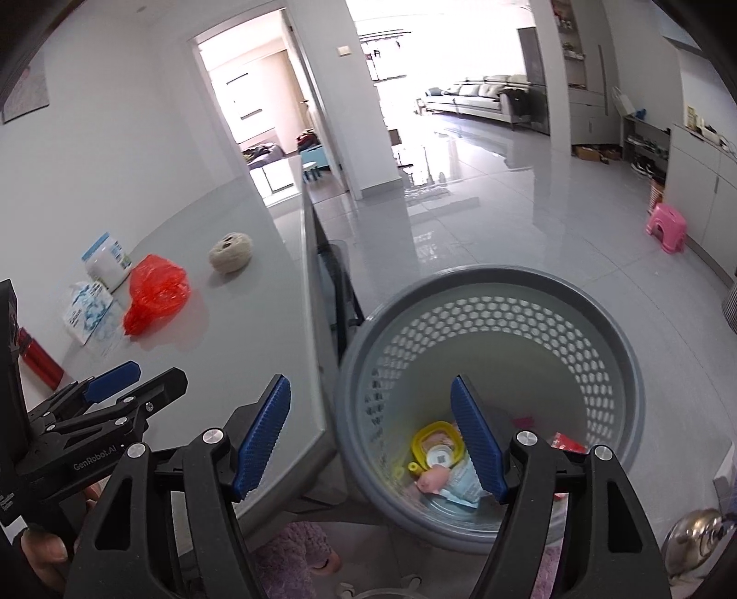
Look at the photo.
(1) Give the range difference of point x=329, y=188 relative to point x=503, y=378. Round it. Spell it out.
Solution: two hundred forty centimetres
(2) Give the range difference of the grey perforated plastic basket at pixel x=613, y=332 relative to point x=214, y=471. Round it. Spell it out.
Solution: thirteen centimetres
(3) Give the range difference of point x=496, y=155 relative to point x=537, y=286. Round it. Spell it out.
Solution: two hundred twenty-four centimetres
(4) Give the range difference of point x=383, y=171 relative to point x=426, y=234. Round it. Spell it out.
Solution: fifty-four centimetres
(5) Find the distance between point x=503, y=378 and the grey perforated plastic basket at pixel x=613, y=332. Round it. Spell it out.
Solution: eighteen centimetres
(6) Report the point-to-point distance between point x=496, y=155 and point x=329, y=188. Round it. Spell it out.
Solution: one hundred eighty-five centimetres
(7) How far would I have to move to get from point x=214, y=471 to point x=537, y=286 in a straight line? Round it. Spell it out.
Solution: thirty centimetres
